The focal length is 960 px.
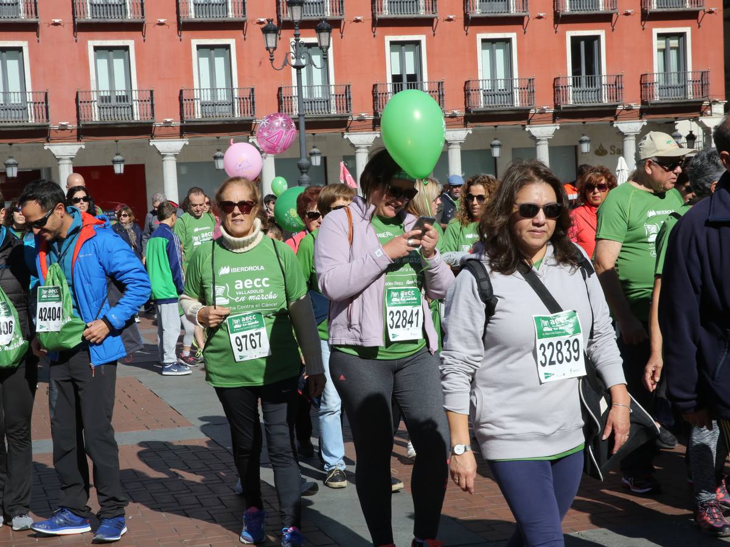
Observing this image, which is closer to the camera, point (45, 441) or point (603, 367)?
point (603, 367)

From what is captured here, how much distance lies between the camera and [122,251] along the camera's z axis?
5238 millimetres

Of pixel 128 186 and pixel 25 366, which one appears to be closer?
pixel 25 366

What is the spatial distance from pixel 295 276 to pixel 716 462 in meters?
2.40

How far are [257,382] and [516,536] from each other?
72.9 inches

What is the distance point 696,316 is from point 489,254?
32.6 inches

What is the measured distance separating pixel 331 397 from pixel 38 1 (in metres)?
28.6

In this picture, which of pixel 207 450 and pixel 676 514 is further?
pixel 207 450

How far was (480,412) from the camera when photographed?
10.8 feet

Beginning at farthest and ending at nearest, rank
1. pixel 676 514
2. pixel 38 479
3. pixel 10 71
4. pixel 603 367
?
pixel 10 71, pixel 38 479, pixel 676 514, pixel 603 367

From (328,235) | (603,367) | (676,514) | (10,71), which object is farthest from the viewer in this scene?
(10,71)

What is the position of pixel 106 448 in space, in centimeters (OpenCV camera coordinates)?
(-137, 93, 512)

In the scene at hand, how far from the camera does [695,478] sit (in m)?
4.87

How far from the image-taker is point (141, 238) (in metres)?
17.1

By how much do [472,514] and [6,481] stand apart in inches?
104

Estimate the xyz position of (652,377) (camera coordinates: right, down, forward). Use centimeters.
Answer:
(142, 51, 474)

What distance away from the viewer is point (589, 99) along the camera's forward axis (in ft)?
113

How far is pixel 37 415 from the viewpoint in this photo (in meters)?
8.63

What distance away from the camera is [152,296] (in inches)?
447

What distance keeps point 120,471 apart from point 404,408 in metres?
3.01

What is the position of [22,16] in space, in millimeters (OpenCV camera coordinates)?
(-10876, -8156, 30753)

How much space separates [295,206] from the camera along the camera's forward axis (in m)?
7.28

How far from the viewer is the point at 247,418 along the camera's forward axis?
16.1 ft
